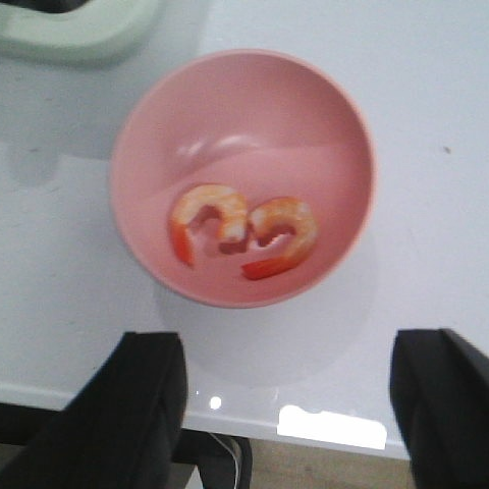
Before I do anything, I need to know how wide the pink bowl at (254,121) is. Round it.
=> approx. 14 cm
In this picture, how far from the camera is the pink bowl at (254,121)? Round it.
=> approx. 30 cm
